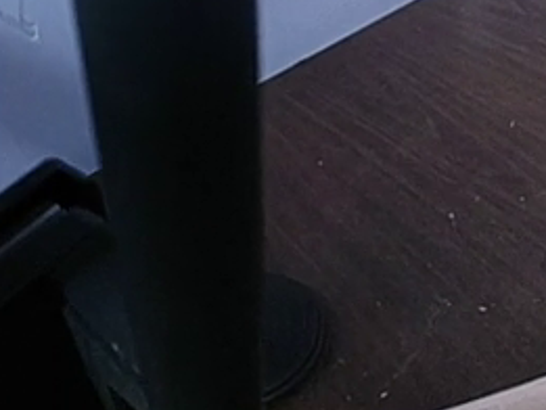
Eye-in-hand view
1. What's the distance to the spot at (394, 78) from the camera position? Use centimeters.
I'd estimate 65.0 cm.
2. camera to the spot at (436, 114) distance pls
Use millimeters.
Its depth is about 596 mm.
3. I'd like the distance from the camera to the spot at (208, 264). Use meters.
It's 0.053 m away.
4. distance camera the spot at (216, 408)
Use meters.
Around 0.064 m.
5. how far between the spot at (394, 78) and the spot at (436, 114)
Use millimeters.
That's roughly 72 mm.
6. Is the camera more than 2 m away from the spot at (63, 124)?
no
